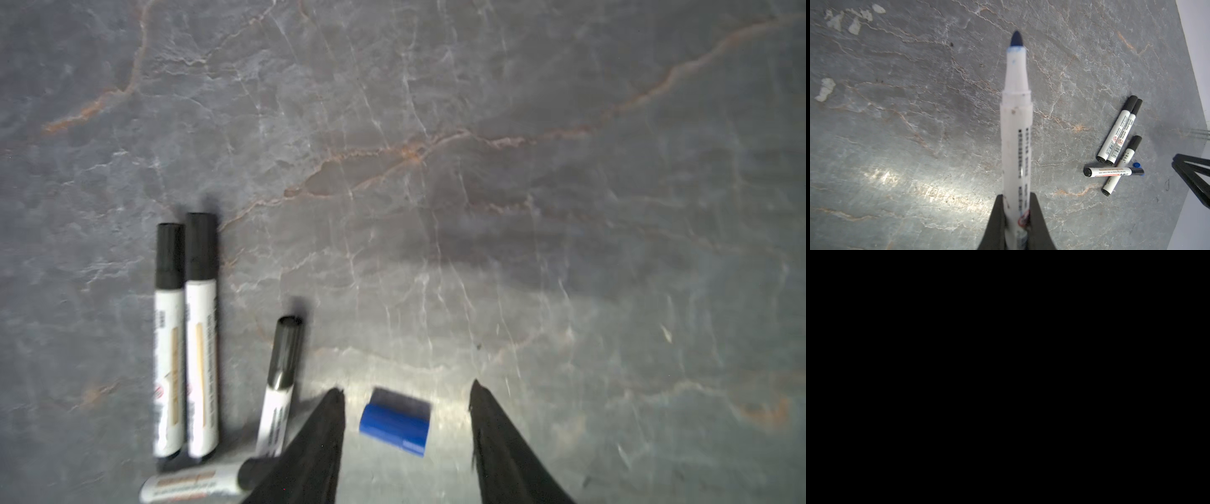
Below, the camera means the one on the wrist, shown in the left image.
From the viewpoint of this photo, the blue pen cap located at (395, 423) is 0.15 m away.
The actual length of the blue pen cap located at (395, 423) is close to 0.03 m.
